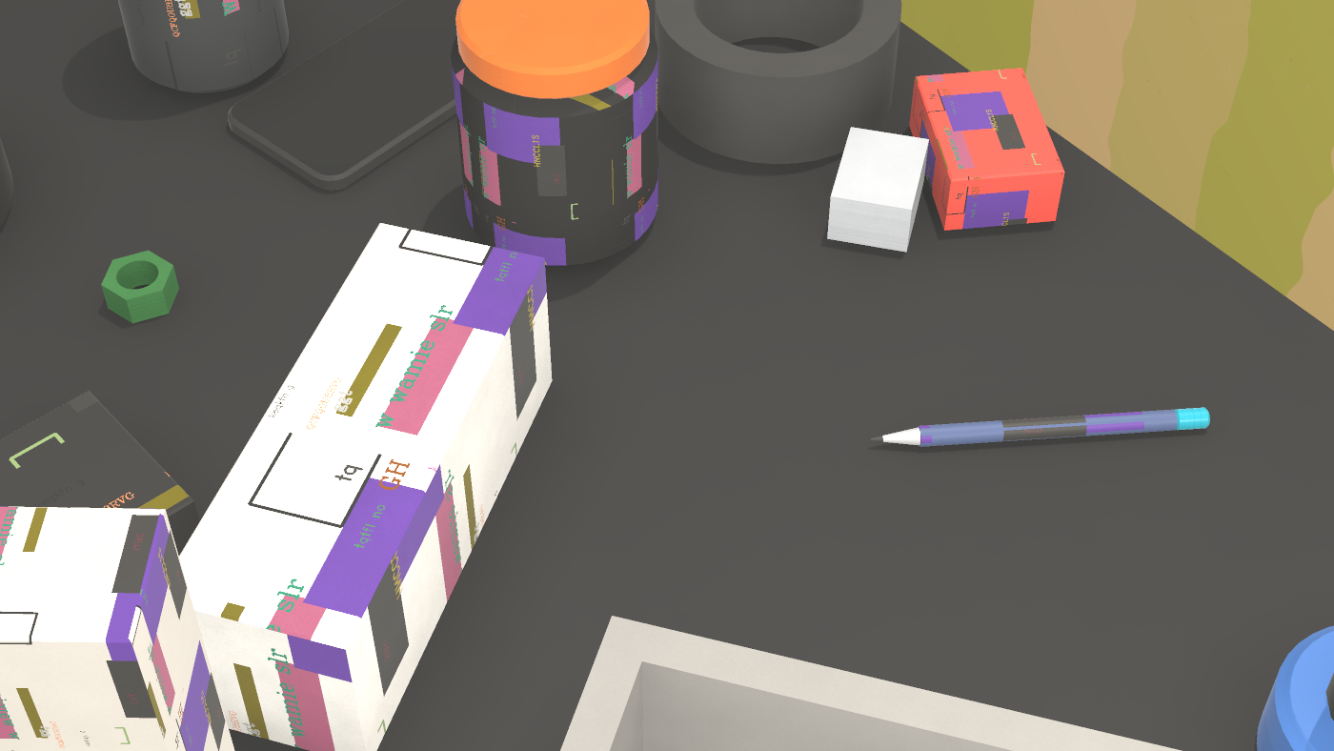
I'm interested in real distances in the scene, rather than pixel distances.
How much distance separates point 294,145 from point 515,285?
0.20 meters

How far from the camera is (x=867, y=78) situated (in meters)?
0.85

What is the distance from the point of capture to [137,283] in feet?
2.67

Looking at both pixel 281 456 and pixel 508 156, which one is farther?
pixel 508 156

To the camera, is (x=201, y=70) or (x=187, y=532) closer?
(x=187, y=532)

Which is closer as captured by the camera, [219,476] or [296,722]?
[296,722]

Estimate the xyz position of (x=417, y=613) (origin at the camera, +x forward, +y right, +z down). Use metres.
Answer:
(0.672, -0.085, 0.081)

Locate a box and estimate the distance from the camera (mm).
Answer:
(368, 488), 652 mm

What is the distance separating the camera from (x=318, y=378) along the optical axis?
68.6cm

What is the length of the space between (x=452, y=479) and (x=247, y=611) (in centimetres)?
9.2

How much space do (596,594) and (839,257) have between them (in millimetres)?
202

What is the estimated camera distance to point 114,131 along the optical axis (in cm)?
88.5

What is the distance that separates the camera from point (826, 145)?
0.87 meters

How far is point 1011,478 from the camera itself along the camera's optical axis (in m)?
0.74

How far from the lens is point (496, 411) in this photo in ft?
2.34

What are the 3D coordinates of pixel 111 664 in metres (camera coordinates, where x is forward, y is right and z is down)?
(0.460, -0.130, 0.068)

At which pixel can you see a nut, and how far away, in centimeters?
(136, 275), 81.2 centimeters

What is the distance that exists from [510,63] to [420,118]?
137 mm

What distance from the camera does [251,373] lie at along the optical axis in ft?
2.57
